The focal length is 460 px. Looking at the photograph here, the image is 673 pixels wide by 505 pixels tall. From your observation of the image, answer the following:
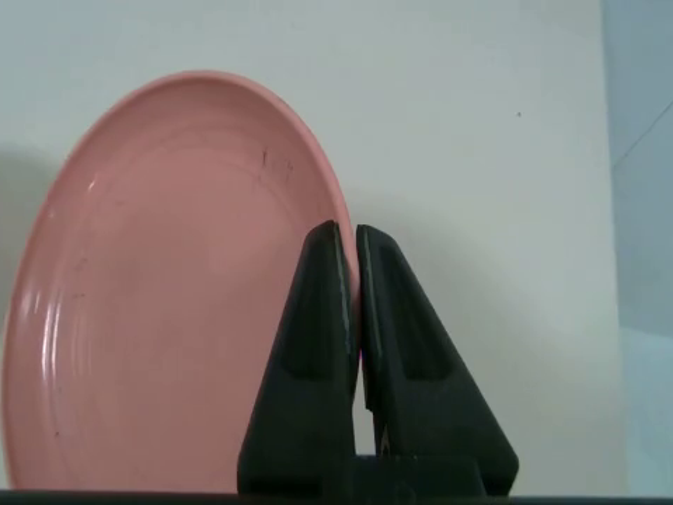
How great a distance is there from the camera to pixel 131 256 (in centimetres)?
17.9

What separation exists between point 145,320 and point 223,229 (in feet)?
0.166

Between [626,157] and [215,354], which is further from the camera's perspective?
[626,157]

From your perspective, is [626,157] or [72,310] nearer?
[72,310]

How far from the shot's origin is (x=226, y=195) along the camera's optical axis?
0.161m

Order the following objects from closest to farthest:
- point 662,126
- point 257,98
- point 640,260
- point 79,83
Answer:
point 257,98
point 79,83
point 662,126
point 640,260

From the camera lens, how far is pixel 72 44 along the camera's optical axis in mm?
396

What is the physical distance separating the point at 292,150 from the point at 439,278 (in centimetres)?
16.2

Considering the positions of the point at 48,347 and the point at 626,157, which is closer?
the point at 48,347

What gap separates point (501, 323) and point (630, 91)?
1.317ft

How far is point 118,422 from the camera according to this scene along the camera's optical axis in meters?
0.171

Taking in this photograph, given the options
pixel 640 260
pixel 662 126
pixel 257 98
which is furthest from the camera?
pixel 640 260

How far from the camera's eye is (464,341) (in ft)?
0.883

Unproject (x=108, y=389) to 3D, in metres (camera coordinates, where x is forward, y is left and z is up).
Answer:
(0.176, 0.090, -0.054)

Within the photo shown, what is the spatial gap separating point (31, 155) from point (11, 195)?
0.038 m

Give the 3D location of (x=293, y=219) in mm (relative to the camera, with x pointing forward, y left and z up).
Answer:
(144, 14, 10)

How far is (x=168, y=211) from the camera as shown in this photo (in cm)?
17.2

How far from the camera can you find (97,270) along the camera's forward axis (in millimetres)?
186

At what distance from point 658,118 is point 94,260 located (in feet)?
2.004

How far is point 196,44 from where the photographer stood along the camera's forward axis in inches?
15.84

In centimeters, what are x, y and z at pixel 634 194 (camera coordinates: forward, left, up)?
(65.3, -41.3, 8.1)

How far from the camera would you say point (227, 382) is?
0.498 feet

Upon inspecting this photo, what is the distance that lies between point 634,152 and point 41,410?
2.199ft
